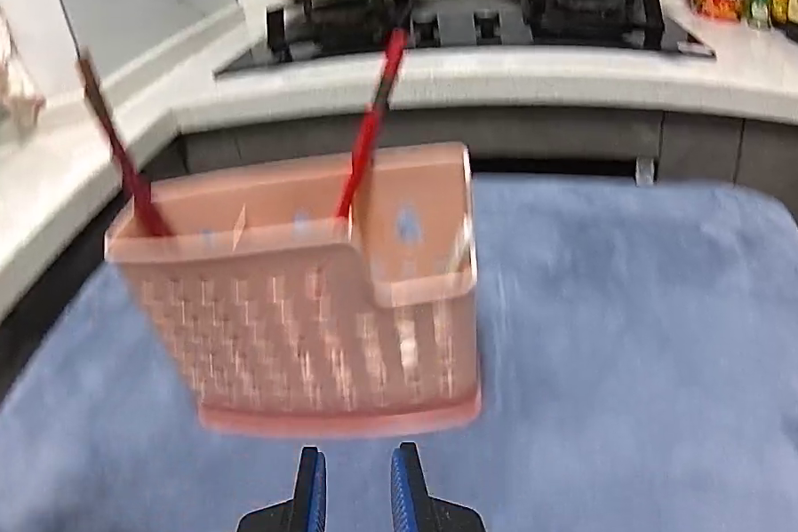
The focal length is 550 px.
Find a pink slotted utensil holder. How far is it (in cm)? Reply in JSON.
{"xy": [324, 311], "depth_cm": 26.7}
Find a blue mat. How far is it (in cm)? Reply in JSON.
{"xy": [662, 400], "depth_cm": 30.4}
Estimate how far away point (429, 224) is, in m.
0.297
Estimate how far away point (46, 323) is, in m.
0.550
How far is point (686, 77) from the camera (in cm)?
53.8
